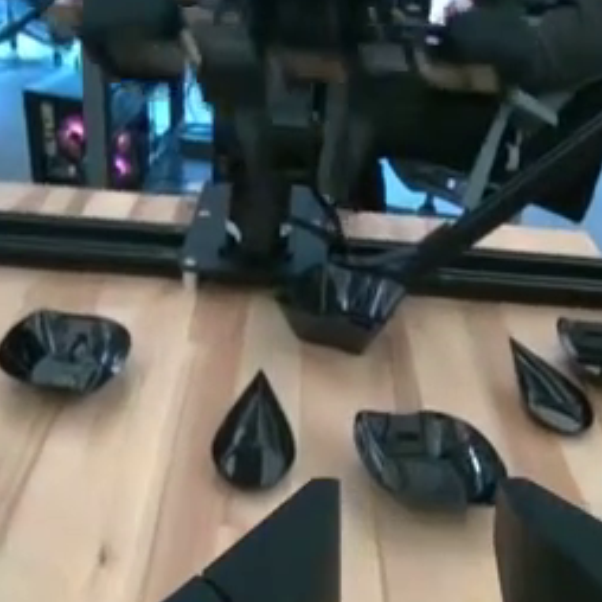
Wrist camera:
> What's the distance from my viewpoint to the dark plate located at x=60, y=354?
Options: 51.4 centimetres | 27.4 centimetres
51.4 centimetres
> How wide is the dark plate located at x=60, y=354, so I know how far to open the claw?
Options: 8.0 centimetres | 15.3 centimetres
8.0 centimetres
